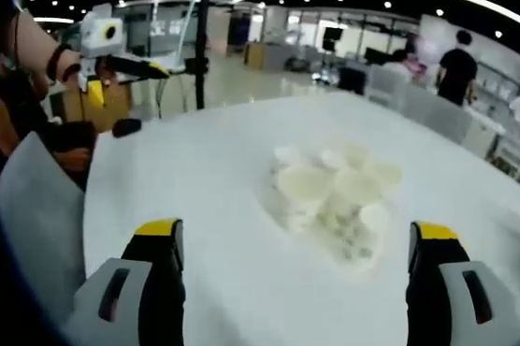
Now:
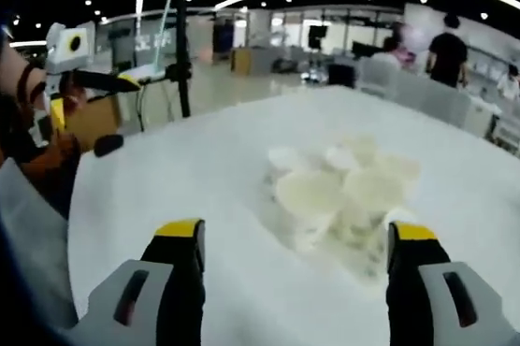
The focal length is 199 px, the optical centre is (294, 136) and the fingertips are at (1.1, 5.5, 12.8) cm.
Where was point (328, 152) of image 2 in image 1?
[324, 153]
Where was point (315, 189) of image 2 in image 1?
[309, 181]
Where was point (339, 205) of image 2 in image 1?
[327, 196]
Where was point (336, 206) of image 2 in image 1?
[324, 196]
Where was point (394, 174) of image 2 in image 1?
[377, 176]
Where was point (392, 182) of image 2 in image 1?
[374, 183]
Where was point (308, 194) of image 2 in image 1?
[303, 185]
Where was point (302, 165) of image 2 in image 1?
[302, 161]
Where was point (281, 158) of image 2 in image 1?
[285, 155]
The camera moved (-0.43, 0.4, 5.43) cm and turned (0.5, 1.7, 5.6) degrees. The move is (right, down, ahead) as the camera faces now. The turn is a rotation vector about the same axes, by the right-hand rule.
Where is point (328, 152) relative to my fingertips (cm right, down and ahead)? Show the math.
Match in image 1: (324, 153)
Lens distortion: small
Without the rotation = (324, 153) rotated by (-0.5, -1.7, -5.6) degrees = (320, 152)
Disparity in x = 320 - 328 = -8 px, too small to triangulate
Depth ≈ 26.6 cm
Right of the camera = (x - centre x) · depth / focal length = (328 - 294) · 26.6 / 199 = 4.5 cm
Down from the camera = (y - centre y) · depth / focal length = (152 - 136) · 26.6 / 199 = 2.1 cm
Offset = (right, down, depth) - fingertips = (4.5, 2.1, 26.6) - (1.1, 5.5, 12.8) = (3.4, -3.4, 13.8) cm
Between the fingers? no
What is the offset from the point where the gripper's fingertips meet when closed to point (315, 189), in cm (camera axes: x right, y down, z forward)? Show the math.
Match in image 1: (309, 181)
Lens distortion: small
Without the rotation = (309, 181) rotated by (-0.5, -1.7, -5.6) degrees = (308, 181)
Disparity in y = 181 - 189 = -8 px, too small to triangulate
Depth ≈ 21.7 cm
Right of the camera = (x - centre x) · depth / focal length = (315 - 294) · 21.7 / 199 = 2.3 cm
Down from the camera = (y - centre y) · depth / focal length = (189 - 136) · 21.7 / 199 = 5.8 cm
Offset = (right, down, depth) - fingertips = (2.3, 5.8, 21.7) - (1.1, 5.5, 12.8) = (1.2, 0.3, 8.9) cm
Between the fingers? no
